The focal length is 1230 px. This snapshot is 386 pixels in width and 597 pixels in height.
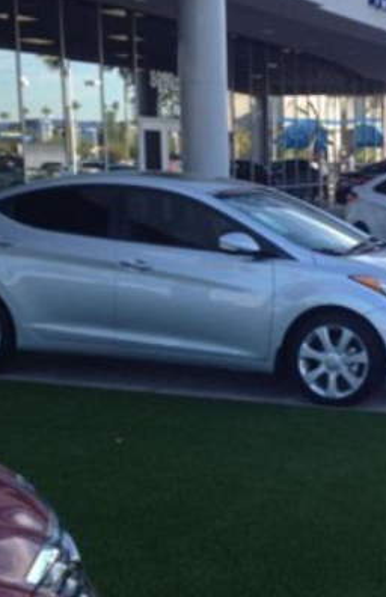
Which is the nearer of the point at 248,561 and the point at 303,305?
the point at 248,561

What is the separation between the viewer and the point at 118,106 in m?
25.1

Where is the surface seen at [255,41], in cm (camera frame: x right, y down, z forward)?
(162, -660, 3214)

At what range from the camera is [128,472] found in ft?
21.8

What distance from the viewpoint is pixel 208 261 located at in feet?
28.7

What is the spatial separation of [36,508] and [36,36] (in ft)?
65.4

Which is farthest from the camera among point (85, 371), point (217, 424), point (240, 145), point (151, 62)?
point (240, 145)

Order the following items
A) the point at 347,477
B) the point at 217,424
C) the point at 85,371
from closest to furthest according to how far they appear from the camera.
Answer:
1. the point at 347,477
2. the point at 217,424
3. the point at 85,371

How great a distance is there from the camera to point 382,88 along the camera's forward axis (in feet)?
152

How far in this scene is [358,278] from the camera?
8395 millimetres

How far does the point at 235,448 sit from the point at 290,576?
7.04 feet

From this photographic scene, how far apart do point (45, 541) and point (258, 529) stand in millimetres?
2701

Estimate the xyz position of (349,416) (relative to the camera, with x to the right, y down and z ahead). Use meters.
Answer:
(1.03, 0.78, 8.10)

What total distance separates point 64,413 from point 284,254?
6.19 ft

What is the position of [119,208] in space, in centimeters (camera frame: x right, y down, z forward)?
(-54, -66, 917)

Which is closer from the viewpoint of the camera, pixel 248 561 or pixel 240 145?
pixel 248 561

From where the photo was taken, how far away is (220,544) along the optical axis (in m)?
5.47

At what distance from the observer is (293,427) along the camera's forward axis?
779cm

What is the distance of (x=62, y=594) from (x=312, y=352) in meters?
5.64

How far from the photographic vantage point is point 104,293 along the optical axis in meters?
9.02

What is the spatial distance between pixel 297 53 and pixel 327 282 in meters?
28.2

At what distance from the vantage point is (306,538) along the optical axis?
5564mm

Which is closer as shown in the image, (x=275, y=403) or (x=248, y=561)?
(x=248, y=561)
